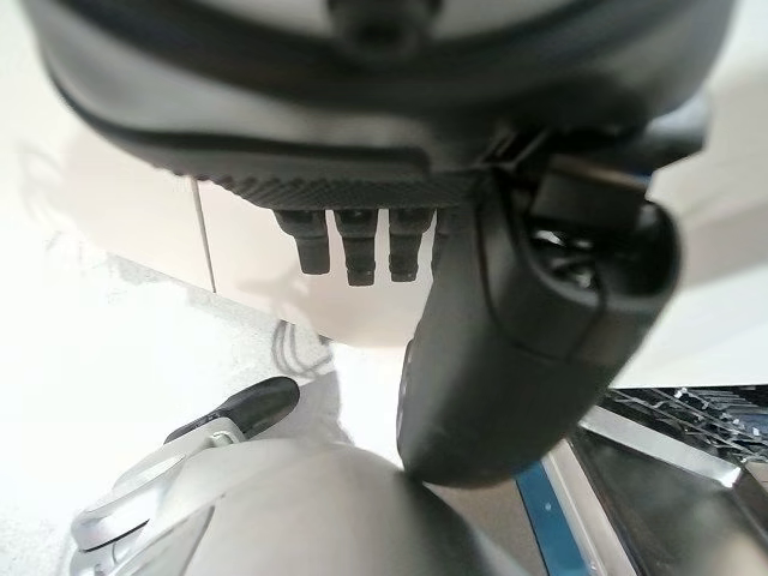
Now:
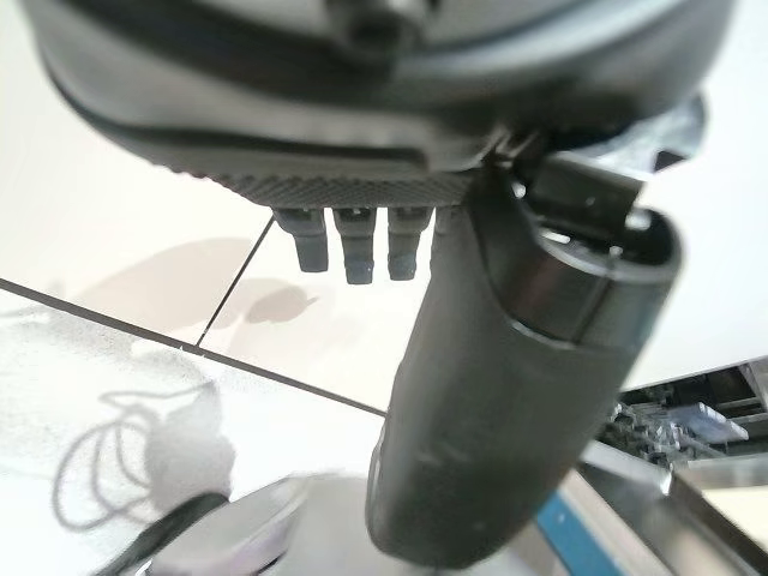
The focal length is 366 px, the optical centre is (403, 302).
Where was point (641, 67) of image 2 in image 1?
on the gripper
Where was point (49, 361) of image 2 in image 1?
[97, 291]
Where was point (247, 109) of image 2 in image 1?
on the gripper
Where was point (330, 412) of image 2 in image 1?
[351, 357]
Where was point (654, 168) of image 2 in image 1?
on the gripper
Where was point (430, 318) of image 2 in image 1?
on the gripper
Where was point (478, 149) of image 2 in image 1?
on the gripper
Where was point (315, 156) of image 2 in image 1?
on the gripper
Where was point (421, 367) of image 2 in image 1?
on the gripper
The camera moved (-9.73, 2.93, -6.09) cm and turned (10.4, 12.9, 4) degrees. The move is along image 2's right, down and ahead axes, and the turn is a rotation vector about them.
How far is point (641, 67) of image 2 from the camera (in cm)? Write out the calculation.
Match in image 1: it moves with the camera, so can't triangulate
Estimated depth ≈ 4.7 cm
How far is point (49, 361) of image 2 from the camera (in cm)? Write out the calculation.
Match in image 1: (97, 291)
Lens distortion: small
Without the rotation = (97, 291) rotated by (-10.4, -12.9, -4) degrees = (-85, 396)
Shift in x = -85 - 49 = -134 px
Pixels from centre = -85 - 403 = -488 px
Depth = (focal length * move right - pixels from centre * move ahead) / shift = (366 * (-9.73) - (-488) * (-6.09)) / (-134) = (-3561.18 - 2971.92) / (-134) = -6533.1 / (-134) = 48.8 cm
